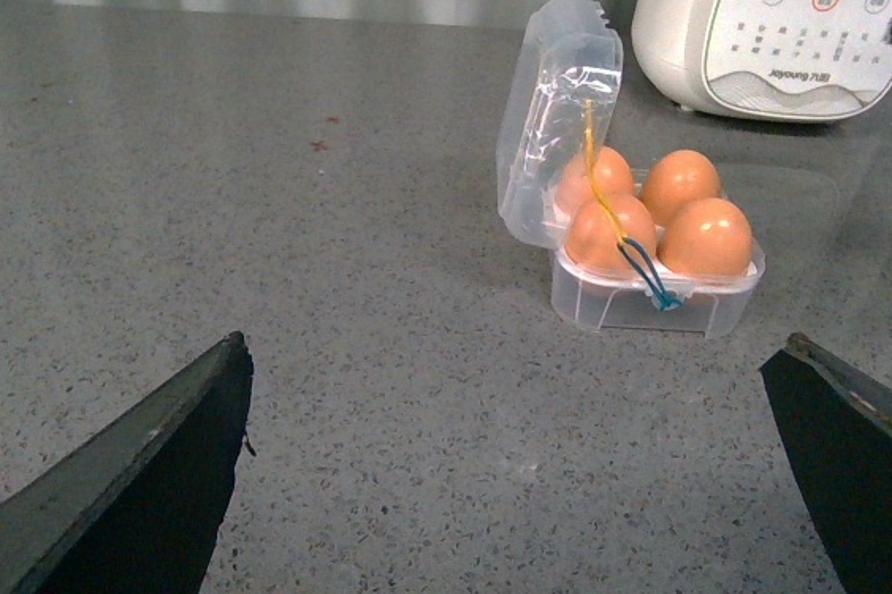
Along the gripper's pointing direction, would the egg at x=709, y=238 lie beyond a 10 cm advance? Return JSON.

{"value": true}

Determine the left-right offset of the egg at x=709, y=238 from the fingertips. [centimeters] Return JSON. Positive means left.

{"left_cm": -11}

